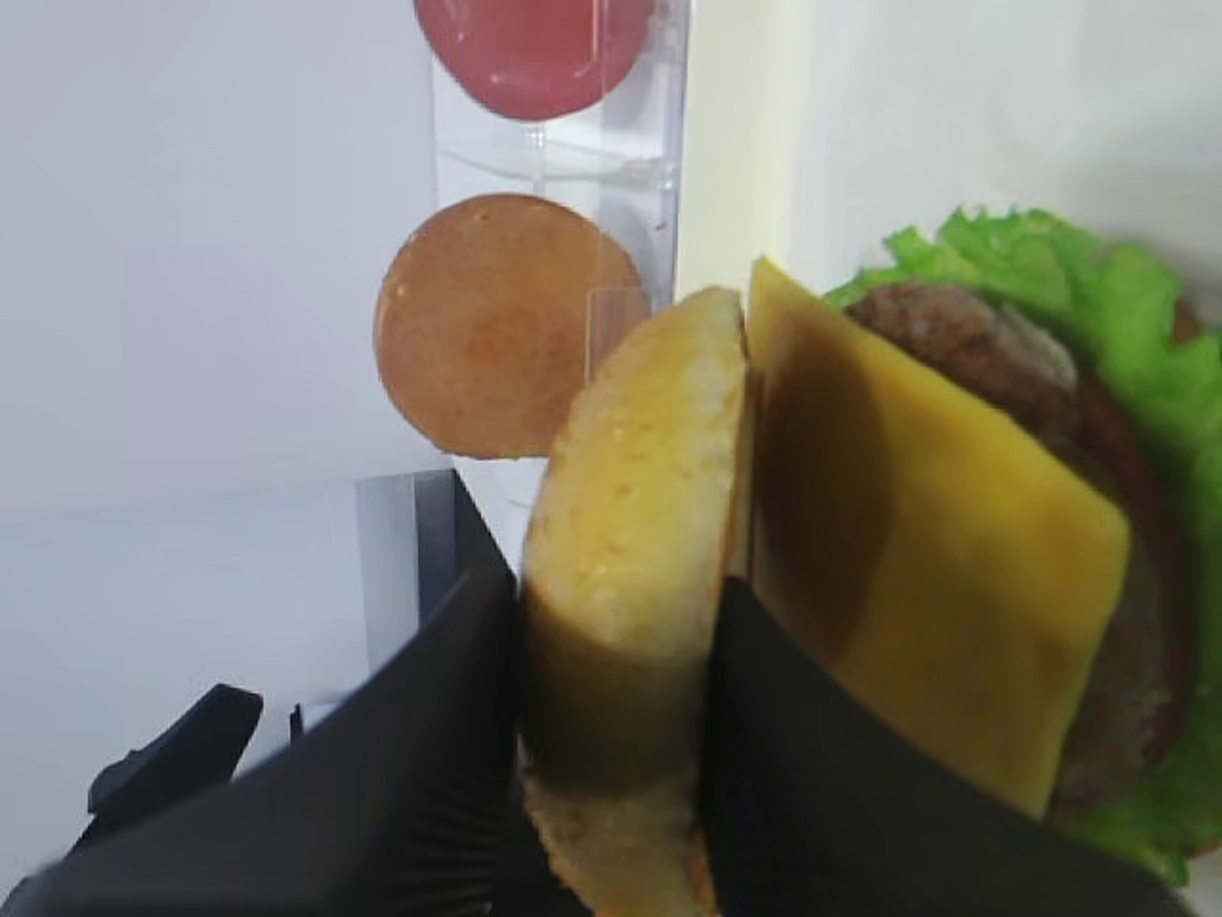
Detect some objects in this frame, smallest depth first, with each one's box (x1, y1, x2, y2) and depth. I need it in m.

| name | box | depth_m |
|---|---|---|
| brown burger patty | [848, 283, 1193, 820] | 0.123 |
| yellow cheese slice | [748, 262, 1128, 818] | 0.128 |
| green lettuce | [827, 210, 1222, 885] | 0.131 |
| red tomato slice | [416, 0, 653, 120] | 0.304 |
| brown burger patty | [374, 195, 642, 458] | 0.321 |
| clear plastic container | [433, 0, 691, 508] | 0.365 |

